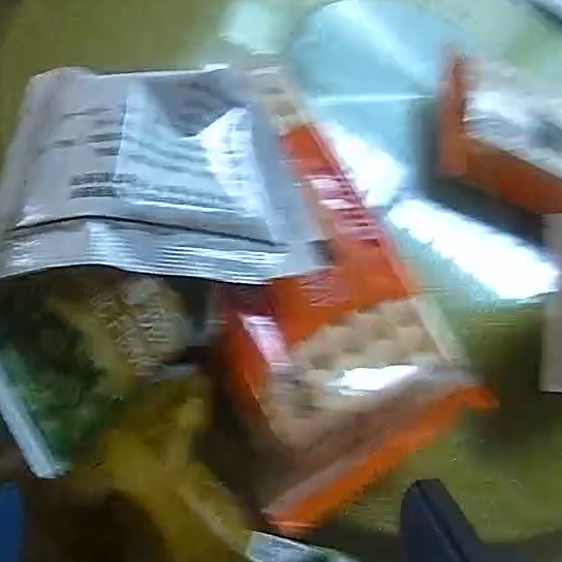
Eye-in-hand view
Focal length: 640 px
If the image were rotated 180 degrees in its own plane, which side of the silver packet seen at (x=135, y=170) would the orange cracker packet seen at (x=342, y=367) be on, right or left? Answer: left
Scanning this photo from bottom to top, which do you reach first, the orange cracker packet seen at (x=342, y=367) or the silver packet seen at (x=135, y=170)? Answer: the orange cracker packet
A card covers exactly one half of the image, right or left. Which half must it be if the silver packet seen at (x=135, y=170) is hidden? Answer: left
